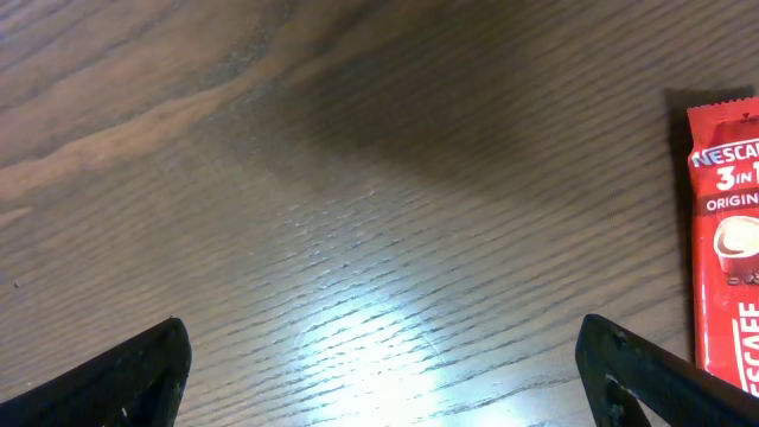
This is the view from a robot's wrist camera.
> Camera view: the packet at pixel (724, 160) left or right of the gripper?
right
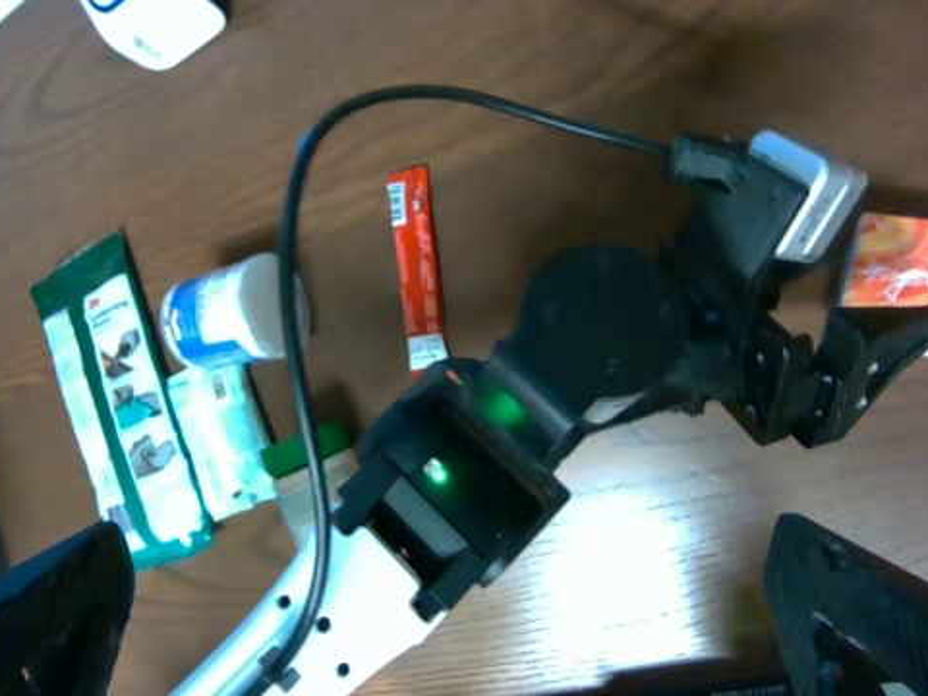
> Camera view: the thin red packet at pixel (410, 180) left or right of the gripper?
left
